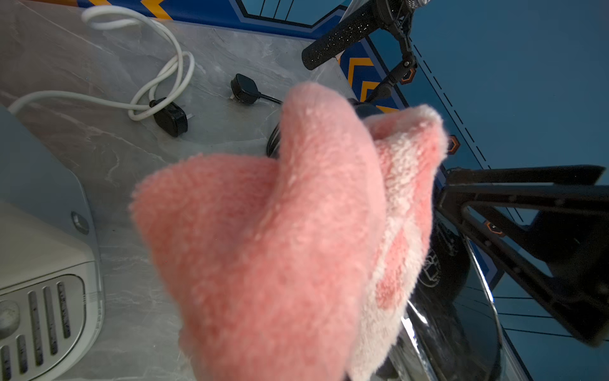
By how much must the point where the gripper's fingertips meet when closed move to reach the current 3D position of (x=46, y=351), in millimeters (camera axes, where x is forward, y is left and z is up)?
(87, 216, -82)

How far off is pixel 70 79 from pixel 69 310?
273mm

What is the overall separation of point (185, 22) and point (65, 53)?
0.682 ft

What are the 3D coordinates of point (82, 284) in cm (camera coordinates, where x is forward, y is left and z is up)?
(20.6, 20.8, -8.8)

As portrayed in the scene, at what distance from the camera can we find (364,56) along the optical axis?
62.7 centimetres

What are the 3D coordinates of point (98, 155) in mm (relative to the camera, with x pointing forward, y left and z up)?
(269, 252, 37)

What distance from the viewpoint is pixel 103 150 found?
27.3cm

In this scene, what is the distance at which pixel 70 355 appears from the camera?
0.19 metres

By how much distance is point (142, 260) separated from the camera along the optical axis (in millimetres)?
253

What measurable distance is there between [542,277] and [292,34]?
646 millimetres

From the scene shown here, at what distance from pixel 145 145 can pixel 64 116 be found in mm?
90

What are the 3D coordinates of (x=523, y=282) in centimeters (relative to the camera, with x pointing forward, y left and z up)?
(11.9, -12.6, -5.0)

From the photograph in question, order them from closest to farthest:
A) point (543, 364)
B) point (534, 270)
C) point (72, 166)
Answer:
point (534, 270)
point (72, 166)
point (543, 364)

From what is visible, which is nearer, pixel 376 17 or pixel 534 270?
pixel 534 270

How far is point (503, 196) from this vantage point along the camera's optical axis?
12.4 cm

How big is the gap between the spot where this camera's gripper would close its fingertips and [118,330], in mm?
244

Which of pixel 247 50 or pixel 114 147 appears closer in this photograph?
pixel 114 147

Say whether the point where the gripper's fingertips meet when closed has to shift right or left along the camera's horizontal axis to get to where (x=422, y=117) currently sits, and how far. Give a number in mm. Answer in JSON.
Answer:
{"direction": "right", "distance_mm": 36}

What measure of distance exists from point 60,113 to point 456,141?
2.318 ft

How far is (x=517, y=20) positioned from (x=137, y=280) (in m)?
0.71

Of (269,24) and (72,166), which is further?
(269,24)

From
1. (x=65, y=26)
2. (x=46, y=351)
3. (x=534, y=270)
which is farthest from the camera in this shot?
(x=65, y=26)

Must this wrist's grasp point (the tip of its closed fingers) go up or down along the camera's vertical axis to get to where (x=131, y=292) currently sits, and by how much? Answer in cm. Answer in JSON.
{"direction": "down", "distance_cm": 6.0}

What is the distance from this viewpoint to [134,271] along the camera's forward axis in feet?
0.80

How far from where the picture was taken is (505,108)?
0.42m

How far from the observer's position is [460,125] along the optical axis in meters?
0.48

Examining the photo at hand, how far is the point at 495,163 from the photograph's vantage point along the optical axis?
451 mm
